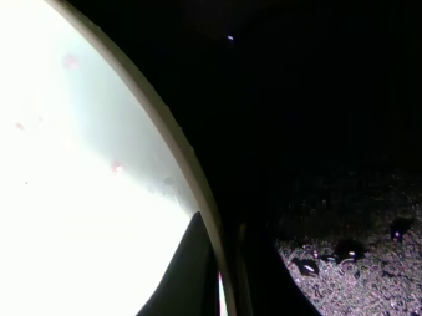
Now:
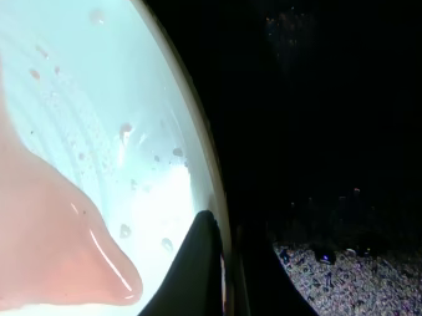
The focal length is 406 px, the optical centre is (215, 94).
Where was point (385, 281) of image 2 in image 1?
[369, 284]
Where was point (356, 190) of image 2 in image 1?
[323, 202]
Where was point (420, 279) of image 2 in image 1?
[401, 277]
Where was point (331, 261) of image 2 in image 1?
[316, 273]
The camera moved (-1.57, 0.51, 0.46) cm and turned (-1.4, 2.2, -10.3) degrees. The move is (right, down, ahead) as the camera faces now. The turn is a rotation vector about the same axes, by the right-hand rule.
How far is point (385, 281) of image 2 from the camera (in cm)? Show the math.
Match in image 1: (369, 284)
Lens distortion: small
Without the rotation = (369, 284) rotated by (1.4, -2.2, 10.3) degrees = (315, 292)
Shift in x = 315 - 385 = -70 px
Pixels from centre = 315 - 215 = 100 px
Depth = (focal length * move right - pixels from centre * move ahead) / shift = (406 * (-1.57) - 100 * 0.46) / (-70) = (-637.42 - 46) / (-70) = -683.42 / (-70) = 9.8 cm
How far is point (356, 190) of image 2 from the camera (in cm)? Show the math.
Match in image 1: (323, 202)
Lens distortion: small
Without the rotation = (323, 202) rotated by (1.4, -2.2, 10.3) degrees = (286, 207)
Shift in x = 286 - 356 = -70 px
Pixels from centre = 286 - 215 = 71 px
Depth = (focal length * move right - pixels from centre * move ahead) / shift = (406 * (-1.57) - 71 * 0.46) / (-70) = (-637.42 - 32.66) / (-70) = -670.08 / (-70) = 9.6 cm
